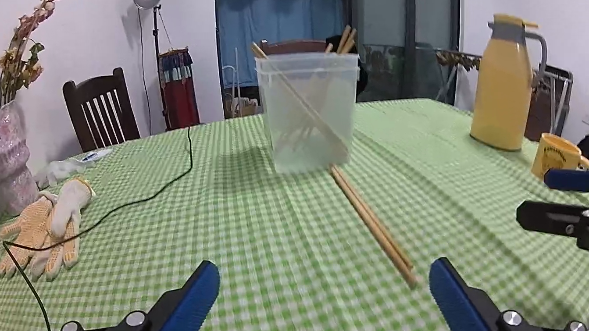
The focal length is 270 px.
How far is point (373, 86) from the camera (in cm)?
241.9
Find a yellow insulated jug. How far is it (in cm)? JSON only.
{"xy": [505, 83], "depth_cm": 45.0}
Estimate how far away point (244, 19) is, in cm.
262.7
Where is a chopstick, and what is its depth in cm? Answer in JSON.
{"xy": [397, 257], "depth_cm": 25.2}
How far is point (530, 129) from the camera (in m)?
1.790
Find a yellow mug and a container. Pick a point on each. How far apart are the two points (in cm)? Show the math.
Yellow mug: at (553, 152), depth ≈ 34.8 cm
Container: at (307, 90), depth ≈ 36.1 cm
Difference in the image plane ≈ 44.1 cm
Depth difference = 36.1 − 34.8 = 1.3 cm
Total distance = √(difference in the image plane² + depth difference²) = √(44.1² + 1.3²) = 44.1 cm
